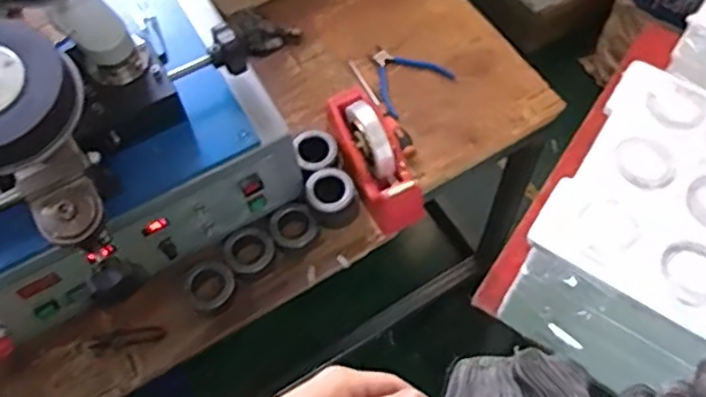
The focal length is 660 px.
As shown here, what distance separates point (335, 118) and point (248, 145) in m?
0.18

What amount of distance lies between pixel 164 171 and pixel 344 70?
41.0cm

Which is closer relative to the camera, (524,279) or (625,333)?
(625,333)

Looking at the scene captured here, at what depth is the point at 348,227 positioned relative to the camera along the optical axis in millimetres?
954

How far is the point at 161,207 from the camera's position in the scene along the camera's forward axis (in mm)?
809

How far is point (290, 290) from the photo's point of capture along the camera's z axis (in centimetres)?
91.7

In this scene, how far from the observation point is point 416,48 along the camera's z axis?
3.626 ft

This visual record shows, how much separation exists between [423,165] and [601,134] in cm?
33.4

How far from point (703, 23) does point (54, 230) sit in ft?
2.38

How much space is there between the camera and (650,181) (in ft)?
2.21

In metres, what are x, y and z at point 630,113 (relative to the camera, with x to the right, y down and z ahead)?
(0.311, -0.096, 0.721)

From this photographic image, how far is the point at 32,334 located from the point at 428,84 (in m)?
0.67

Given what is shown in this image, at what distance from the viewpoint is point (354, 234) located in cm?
95.0

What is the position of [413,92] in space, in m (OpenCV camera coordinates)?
(0.099, -0.174, 1.064)

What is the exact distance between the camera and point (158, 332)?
2.936 ft

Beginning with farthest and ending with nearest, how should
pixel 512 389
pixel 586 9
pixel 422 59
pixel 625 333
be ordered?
pixel 586 9 > pixel 422 59 > pixel 625 333 > pixel 512 389

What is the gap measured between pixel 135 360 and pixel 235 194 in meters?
0.25

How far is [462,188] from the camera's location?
5.148ft

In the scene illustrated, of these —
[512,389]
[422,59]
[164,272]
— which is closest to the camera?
[512,389]

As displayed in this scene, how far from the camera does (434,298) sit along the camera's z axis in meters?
1.53

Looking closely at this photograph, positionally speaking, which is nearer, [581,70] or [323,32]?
[323,32]

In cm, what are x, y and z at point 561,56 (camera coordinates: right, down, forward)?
(59.8, -40.7, 184.7)
